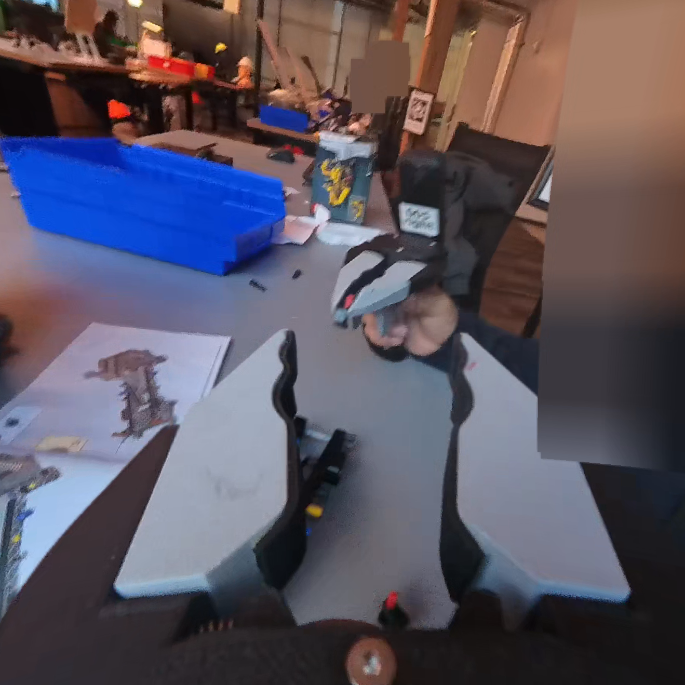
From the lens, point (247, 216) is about 2.4 feet away.
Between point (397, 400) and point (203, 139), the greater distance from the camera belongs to point (203, 139).
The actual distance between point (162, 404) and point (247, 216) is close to 1.5 feet.
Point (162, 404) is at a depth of 1.1 feet.
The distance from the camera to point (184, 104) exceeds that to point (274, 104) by 7.1 feet.
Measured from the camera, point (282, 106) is 9.4 feet away.
